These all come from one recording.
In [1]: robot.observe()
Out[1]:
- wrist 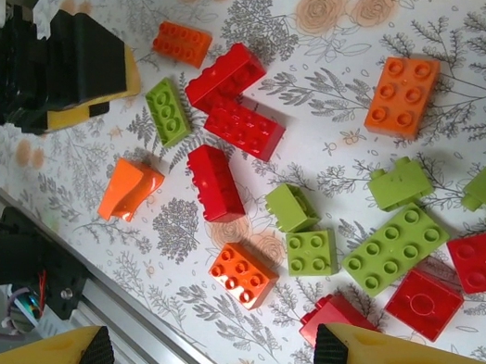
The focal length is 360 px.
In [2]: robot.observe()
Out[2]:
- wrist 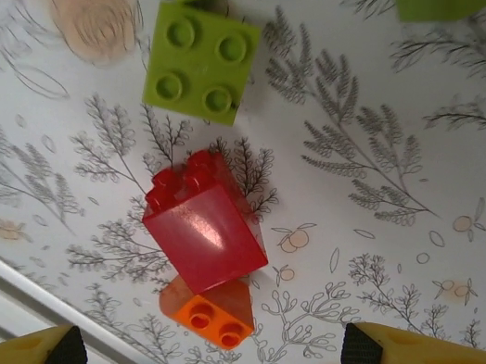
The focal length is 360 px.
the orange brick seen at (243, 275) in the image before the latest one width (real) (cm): 4.8
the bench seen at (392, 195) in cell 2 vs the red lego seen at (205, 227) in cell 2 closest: red lego
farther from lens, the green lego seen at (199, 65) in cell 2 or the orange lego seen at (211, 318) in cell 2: orange lego
